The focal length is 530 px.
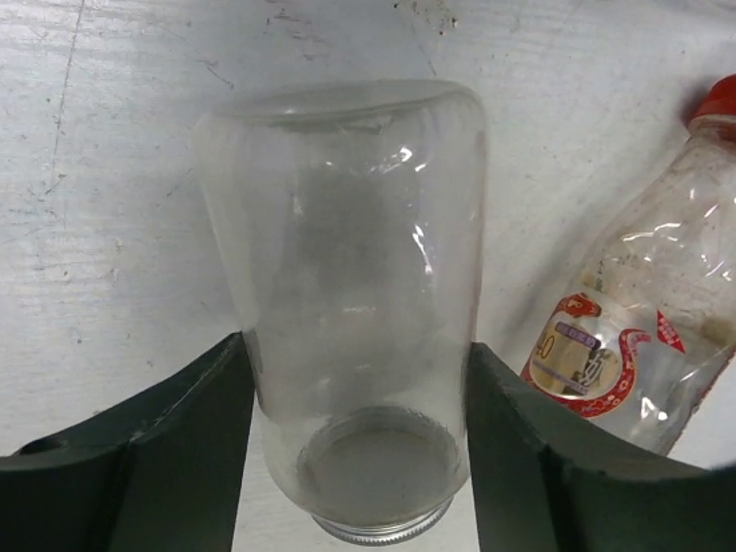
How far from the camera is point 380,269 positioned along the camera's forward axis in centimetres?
17.3

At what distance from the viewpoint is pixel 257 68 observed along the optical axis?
0.504 ft

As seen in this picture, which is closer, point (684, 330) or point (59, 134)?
point (59, 134)

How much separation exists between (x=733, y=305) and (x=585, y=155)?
7.2 centimetres

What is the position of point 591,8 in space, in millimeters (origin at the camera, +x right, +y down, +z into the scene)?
(73, -88, 172)

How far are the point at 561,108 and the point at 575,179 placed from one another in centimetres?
2.7

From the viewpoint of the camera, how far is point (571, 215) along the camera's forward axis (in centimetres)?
20.1

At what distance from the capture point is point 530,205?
19.4 cm

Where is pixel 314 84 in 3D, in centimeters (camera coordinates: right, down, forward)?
(-1.6, -5.7, 15.9)

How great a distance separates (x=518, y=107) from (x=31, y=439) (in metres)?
0.201

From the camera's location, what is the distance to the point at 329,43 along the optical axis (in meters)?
0.156

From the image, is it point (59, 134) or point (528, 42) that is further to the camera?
point (528, 42)

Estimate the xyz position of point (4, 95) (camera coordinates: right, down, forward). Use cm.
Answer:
(-9.6, -4.8, 14.0)

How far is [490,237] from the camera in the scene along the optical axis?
0.195m

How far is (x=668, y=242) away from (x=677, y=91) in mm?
61

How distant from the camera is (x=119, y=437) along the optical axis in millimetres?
78

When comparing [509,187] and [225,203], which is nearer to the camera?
[225,203]

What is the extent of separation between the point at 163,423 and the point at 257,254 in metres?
0.085

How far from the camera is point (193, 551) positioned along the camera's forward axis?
93 millimetres

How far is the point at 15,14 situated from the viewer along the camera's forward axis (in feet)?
0.441

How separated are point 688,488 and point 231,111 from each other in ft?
0.484
